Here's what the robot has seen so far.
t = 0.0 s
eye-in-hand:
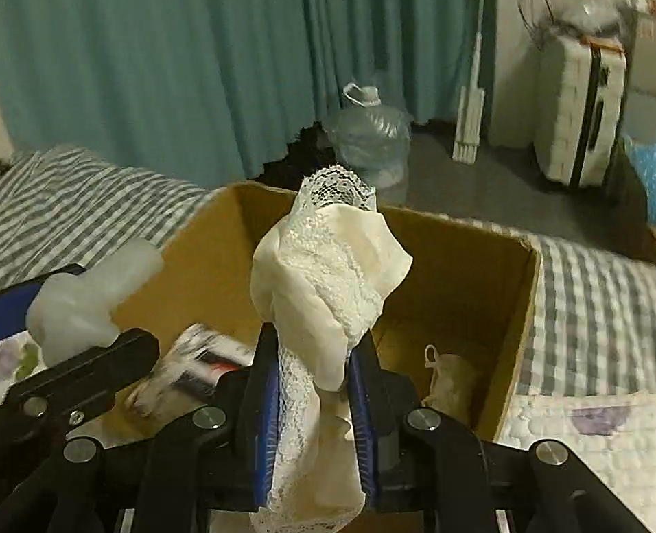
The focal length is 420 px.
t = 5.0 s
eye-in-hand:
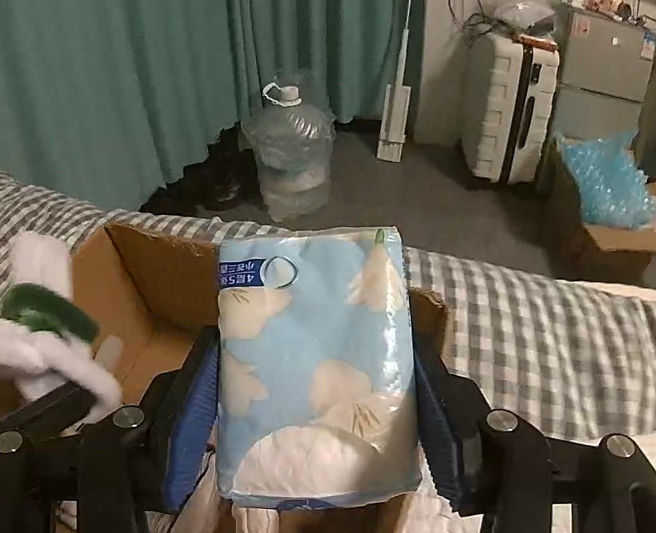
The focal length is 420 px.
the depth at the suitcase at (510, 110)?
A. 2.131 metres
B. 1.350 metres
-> B
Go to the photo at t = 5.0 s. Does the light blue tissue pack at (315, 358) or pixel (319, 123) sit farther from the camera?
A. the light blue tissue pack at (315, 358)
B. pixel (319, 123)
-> B
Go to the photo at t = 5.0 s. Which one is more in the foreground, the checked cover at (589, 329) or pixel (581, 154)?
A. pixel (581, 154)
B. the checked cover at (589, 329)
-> B
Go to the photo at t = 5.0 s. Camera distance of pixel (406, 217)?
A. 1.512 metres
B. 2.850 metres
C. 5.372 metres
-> A
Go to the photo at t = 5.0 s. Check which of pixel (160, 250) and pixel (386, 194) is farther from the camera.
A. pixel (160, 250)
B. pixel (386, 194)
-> B
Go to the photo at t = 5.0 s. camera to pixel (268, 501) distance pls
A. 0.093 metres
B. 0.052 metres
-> A
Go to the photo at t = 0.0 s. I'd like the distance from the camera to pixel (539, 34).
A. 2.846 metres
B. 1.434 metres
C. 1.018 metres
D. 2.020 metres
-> B
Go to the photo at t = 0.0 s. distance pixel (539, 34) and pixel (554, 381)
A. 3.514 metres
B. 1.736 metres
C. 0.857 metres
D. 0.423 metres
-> B
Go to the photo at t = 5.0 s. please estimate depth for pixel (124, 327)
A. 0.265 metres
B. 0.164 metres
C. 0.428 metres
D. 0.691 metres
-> A
